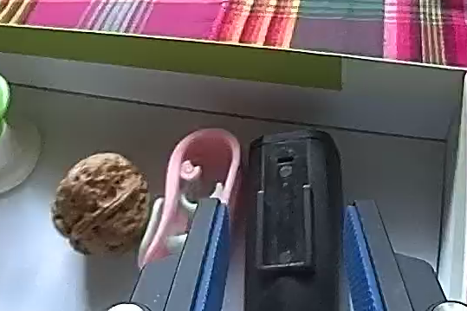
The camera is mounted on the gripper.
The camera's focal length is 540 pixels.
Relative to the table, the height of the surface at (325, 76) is 1in.
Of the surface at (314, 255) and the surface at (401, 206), the surface at (314, 255) is higher.
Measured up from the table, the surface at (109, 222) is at 1in.
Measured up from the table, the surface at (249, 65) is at 1in.
